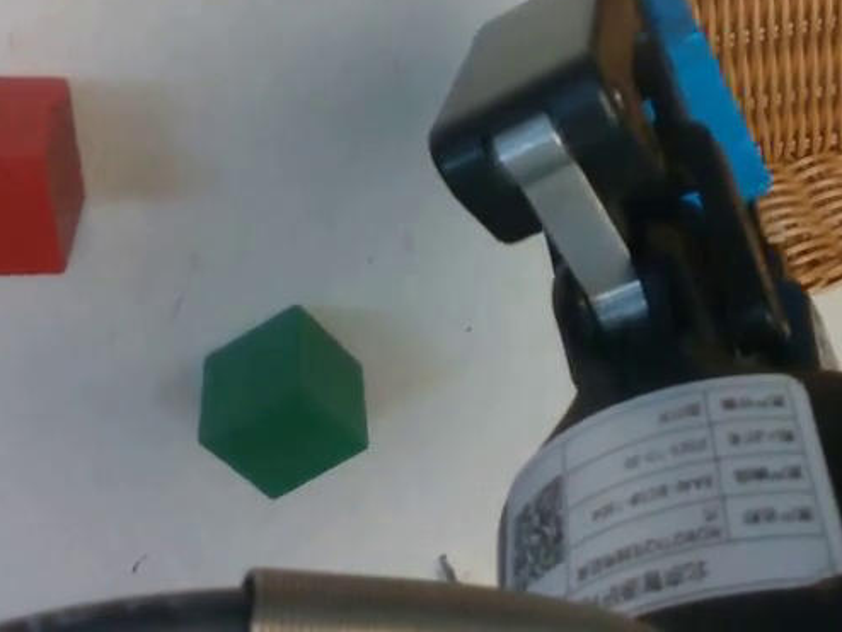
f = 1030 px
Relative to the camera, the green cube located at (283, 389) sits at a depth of 41 cm.
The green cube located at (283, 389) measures 7 cm across.
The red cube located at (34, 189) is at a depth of 34 cm.
